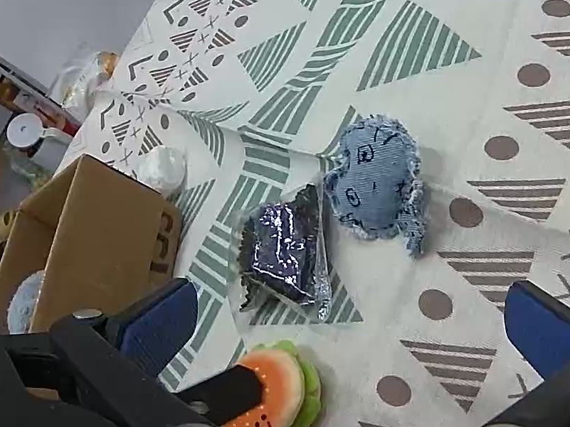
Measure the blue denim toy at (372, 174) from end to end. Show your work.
True size: about 6.2 cm
Endpoints: (371, 116), (375, 238)
Apparent size = sqrt((375 - 371)^2 + (238 - 116)^2) = 122 px
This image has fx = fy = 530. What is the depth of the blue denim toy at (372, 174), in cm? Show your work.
Depth = focal length * true size / apparent size = 530 * 6.2 / 122 = 26.9 cm
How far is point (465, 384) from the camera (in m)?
0.21
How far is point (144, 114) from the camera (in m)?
0.51
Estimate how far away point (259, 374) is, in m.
0.24
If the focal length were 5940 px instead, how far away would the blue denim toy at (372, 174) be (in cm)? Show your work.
Depth = focal length * true size / apparent size = 5940 * 6.2 / 122 = 301.9 cm
